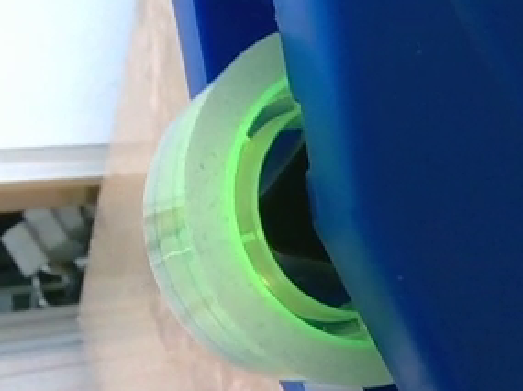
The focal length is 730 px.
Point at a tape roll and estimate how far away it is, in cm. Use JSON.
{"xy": [224, 283], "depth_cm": 8.2}
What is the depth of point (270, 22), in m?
0.114
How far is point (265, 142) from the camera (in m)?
0.084
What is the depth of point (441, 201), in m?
0.077
